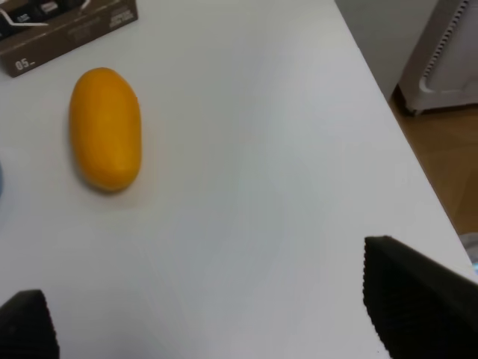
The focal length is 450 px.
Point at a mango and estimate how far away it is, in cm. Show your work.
Position in the image: (105, 115)
Edges: (69, 129), (140, 129)
Size in the image = 140 - 69 = 71 px
True size ~ 5.9 cm
Depth = focal length * true size / size in the image = 450 * 5.9 / 71 = 37.4 cm
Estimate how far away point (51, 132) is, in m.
0.421
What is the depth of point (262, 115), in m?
0.435
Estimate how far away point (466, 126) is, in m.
1.242
